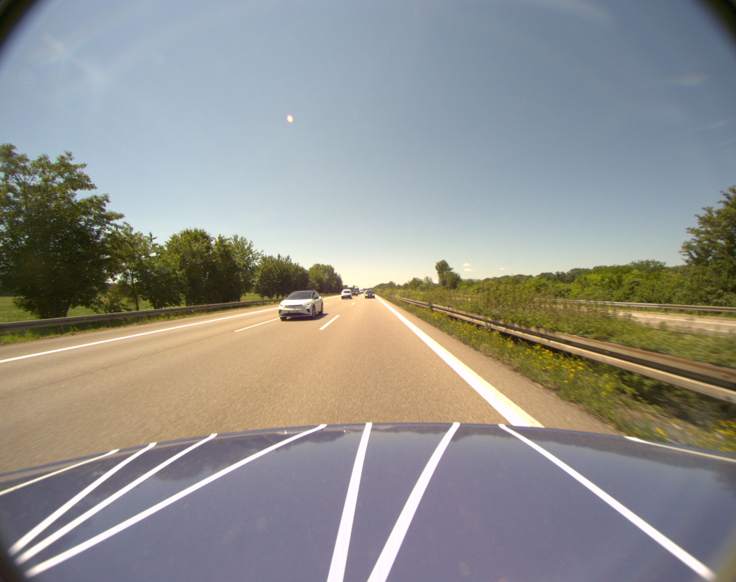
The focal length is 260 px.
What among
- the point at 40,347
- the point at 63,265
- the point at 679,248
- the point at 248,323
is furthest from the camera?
the point at 679,248

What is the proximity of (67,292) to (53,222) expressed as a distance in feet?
12.9

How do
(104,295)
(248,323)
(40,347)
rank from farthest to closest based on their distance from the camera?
(104,295)
(248,323)
(40,347)

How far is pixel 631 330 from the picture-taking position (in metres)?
4.42

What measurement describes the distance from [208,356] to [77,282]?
50.8 feet

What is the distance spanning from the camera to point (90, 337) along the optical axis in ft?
36.2

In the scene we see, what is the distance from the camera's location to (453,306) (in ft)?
35.7

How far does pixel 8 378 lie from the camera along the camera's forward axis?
5.57m

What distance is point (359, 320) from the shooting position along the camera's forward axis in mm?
14154

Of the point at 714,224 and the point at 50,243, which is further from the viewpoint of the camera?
the point at 714,224

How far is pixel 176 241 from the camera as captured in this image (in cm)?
2490

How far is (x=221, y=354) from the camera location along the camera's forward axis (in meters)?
7.19

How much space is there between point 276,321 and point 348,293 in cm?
3267

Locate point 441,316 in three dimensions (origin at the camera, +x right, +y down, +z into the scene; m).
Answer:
(3.29, 1.01, 11.81)

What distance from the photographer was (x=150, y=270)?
20.9 metres

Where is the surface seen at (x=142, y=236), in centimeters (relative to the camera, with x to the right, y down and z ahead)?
(-1980, -496, 2254)

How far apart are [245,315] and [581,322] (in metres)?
19.8

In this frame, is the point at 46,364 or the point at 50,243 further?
the point at 50,243

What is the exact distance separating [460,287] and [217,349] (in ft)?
239

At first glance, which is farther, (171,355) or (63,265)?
(63,265)

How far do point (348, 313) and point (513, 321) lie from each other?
1342 centimetres

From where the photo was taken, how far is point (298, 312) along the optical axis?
1377cm

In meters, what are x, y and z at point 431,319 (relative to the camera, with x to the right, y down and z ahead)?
(2.76, 1.14, 11.47)
